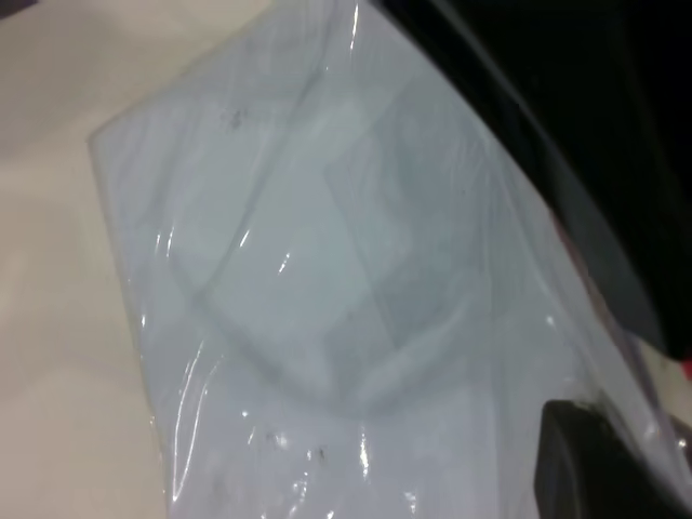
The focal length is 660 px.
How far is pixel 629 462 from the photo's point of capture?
0.404ft

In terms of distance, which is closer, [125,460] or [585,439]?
[585,439]

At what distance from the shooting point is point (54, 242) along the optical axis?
33.7cm

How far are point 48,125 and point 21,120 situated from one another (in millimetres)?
20

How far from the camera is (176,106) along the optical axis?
357 mm

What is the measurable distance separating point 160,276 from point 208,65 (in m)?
0.125

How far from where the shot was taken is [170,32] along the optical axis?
385mm

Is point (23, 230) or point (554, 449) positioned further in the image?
point (23, 230)

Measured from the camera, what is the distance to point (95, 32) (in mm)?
401

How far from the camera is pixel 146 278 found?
0.313m

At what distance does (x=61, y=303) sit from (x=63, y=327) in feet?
0.044

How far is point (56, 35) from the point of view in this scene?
1.337ft

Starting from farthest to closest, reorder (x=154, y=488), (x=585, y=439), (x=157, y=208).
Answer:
(x=157, y=208)
(x=154, y=488)
(x=585, y=439)

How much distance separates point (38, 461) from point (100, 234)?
112 mm

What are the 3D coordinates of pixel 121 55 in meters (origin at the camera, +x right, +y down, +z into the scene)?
(-0.127, -0.122, 0.387)

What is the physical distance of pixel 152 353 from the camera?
0.954ft

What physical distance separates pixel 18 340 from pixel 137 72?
0.162m

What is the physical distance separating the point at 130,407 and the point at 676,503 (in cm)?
23.0

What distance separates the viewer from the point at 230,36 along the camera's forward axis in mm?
367

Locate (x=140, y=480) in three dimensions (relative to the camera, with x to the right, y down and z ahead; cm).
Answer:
(-8.2, 8.8, 27.0)

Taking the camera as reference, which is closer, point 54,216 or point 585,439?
point 585,439

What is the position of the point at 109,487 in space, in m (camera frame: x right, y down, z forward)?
(-0.094, 0.091, 0.271)

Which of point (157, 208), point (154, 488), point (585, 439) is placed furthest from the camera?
point (157, 208)
